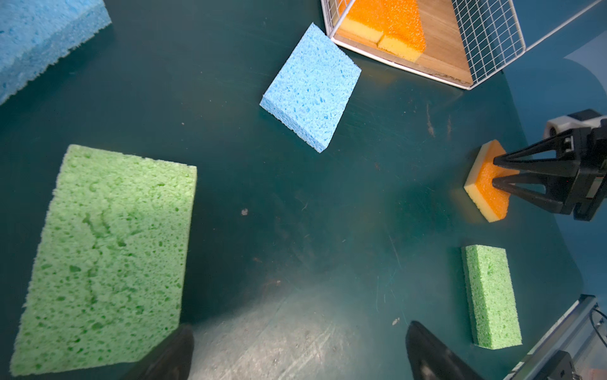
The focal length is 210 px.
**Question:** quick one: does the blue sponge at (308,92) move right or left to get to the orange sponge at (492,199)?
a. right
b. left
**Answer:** a.

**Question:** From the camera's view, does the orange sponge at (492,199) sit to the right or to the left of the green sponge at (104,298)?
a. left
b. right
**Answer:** b.

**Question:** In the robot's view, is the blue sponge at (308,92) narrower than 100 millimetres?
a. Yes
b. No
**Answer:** a.

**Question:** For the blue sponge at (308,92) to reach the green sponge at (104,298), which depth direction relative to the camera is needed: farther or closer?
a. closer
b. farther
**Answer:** a.

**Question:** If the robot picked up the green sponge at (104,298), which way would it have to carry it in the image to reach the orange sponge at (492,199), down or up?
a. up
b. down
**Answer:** a.

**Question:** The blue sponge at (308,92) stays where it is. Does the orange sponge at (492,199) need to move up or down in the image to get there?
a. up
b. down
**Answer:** a.

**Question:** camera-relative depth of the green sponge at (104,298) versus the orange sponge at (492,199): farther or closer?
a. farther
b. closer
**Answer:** b.

